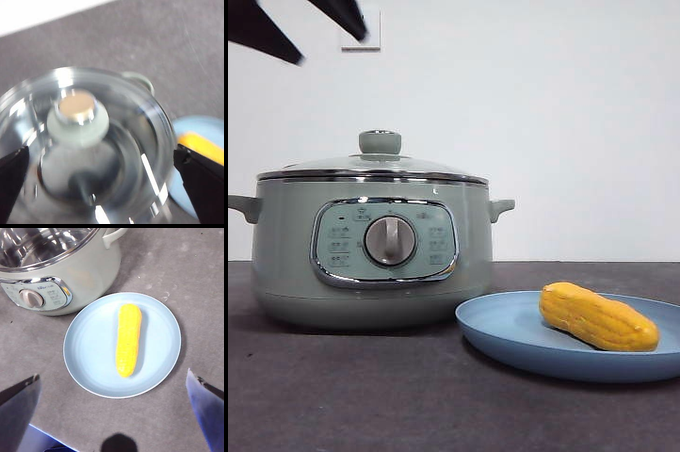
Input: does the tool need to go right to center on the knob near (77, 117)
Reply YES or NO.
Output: NO
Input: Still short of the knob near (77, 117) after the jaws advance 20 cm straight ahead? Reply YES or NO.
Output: NO
